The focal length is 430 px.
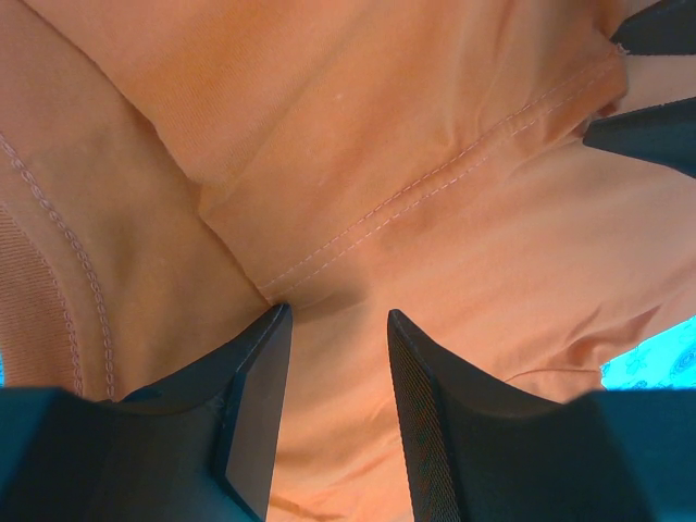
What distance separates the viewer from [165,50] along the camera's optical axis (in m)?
0.10

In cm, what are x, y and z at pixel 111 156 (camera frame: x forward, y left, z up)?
(10.7, 5.8, 2.8)

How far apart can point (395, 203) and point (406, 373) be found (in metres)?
0.06

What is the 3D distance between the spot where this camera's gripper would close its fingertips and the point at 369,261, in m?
0.02

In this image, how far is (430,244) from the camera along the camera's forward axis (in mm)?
164

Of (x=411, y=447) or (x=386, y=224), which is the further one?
(x=386, y=224)

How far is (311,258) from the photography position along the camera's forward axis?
0.14 meters

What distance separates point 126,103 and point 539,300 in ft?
0.64

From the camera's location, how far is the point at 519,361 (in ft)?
0.74

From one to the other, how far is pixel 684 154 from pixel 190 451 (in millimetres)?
162

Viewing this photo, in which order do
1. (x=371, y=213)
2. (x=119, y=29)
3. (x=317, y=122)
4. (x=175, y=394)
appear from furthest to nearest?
(x=371, y=213), (x=317, y=122), (x=119, y=29), (x=175, y=394)

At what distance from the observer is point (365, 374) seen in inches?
7.16

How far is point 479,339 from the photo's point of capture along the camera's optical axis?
0.20 m

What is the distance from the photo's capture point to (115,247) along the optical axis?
11.7 centimetres

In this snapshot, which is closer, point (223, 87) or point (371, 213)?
point (223, 87)

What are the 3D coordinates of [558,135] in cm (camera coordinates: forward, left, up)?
(15.6, -8.1, 4.8)

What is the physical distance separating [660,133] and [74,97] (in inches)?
6.39

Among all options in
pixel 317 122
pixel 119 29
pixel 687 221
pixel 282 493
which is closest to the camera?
pixel 119 29

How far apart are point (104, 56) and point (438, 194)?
0.352 ft

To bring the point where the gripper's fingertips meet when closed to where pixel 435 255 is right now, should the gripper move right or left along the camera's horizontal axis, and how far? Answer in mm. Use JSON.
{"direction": "right", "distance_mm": 39}

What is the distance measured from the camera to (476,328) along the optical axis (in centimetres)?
20.0

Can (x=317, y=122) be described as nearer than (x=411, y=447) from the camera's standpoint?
No

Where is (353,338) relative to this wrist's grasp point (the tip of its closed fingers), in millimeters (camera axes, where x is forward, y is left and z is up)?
(21, -7, -11)

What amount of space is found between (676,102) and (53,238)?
17.9 cm

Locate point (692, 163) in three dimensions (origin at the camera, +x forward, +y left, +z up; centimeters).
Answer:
(13.6, -11.4, 3.3)

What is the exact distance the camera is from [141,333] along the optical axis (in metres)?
0.13

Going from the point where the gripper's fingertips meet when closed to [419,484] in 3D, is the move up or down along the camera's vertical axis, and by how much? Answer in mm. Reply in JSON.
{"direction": "down", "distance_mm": 26}
